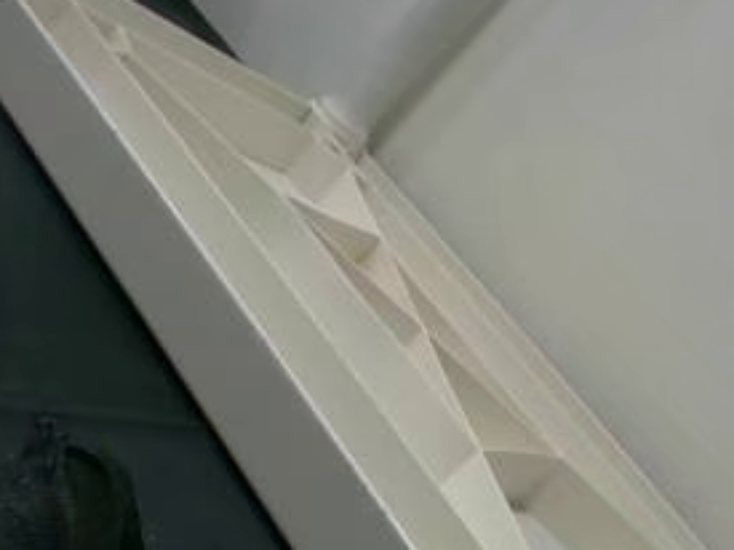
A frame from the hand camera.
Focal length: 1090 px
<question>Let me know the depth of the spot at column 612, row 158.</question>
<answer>0.696 m</answer>
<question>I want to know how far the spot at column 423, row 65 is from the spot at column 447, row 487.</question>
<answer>0.413 m</answer>
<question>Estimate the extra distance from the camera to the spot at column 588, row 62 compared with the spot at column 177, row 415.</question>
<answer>0.367 m</answer>
